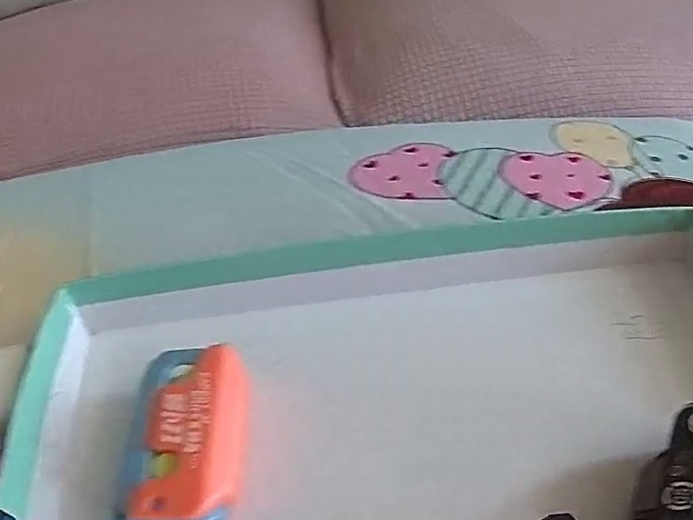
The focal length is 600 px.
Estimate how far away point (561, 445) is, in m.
0.193
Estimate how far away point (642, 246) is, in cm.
23.2
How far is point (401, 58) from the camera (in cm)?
44.4
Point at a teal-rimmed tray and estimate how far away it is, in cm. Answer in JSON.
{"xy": [38, 391], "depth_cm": 21.9}
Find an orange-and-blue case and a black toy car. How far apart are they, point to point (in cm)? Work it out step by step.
Orange-and-blue case: pixel (189, 457), depth: about 19.0 cm
Black toy car: pixel (674, 499), depth: about 14.3 cm
Difference in the image plane: about 14.5 cm
Depth difference = 19.0 - 14.3 = 4.7 cm
Total distance = sqrt(difference in the image plane^2 + depth difference^2) = sqrt(14.5^2 + 4.7^2) = 15.2 cm
